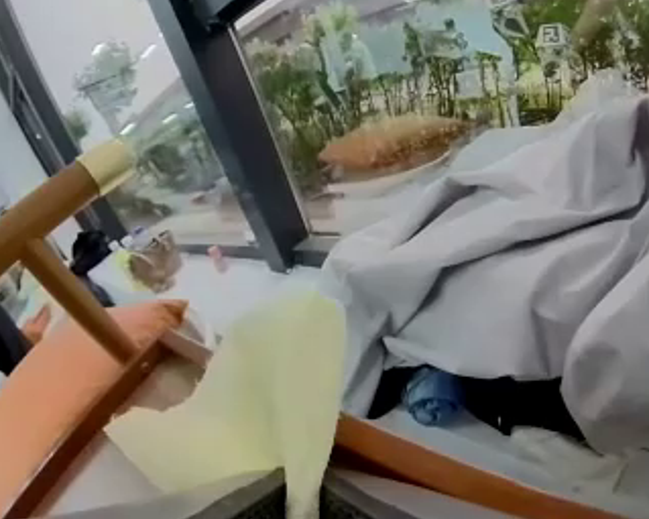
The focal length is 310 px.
Prompt: i need the depth for pixel (29, 369)
A rough figure will do.
Response: about 42 cm

Prompt: what's the real distance pixel (542, 471) to pixel (261, 517)
A rough figure will do.
Response: about 35 cm

Prompt: In terms of distance to the camera, which is greater: pixel (119, 363) or pixel (159, 279)?
Response: pixel (159, 279)

Prompt: As seen in the photo, which lies farther from the camera: pixel (159, 231) or pixel (261, 517)?
Response: pixel (159, 231)

Prompt: Is pixel (542, 471) further away from the camera than pixel (43, 112)?
Response: no

Prompt: How far is pixel (119, 363) from pixel (43, 112)? A rough figure will do.
Response: about 225 cm

